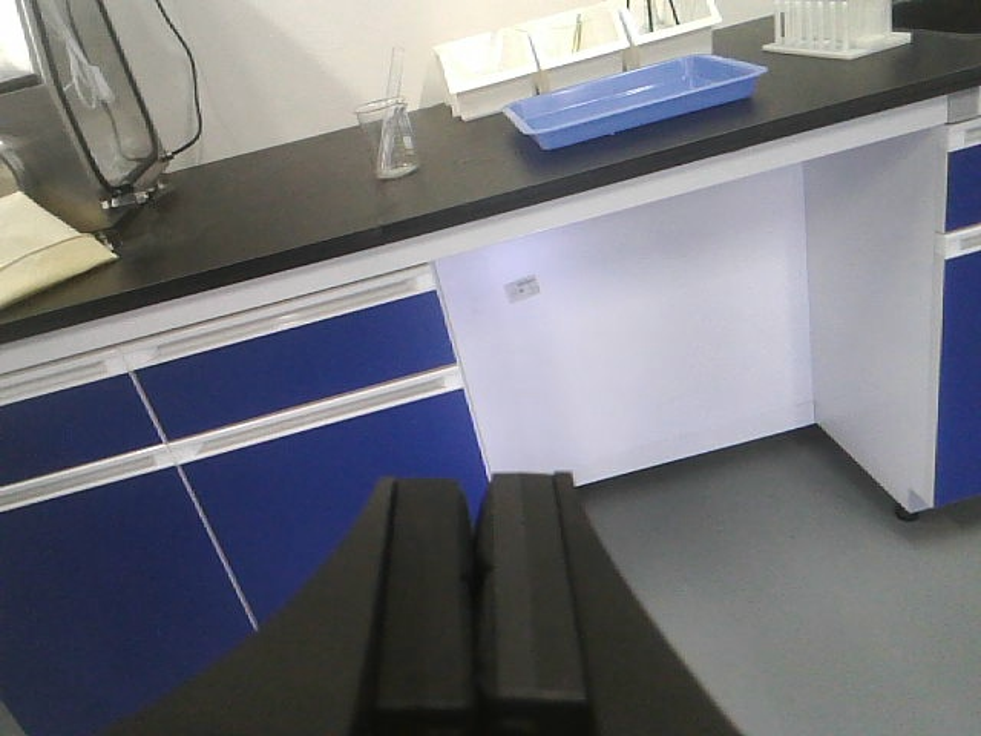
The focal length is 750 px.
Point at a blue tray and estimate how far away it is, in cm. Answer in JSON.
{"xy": [587, 100], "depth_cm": 118.6}
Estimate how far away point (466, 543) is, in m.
0.098
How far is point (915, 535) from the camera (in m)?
1.269
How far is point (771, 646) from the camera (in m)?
1.146
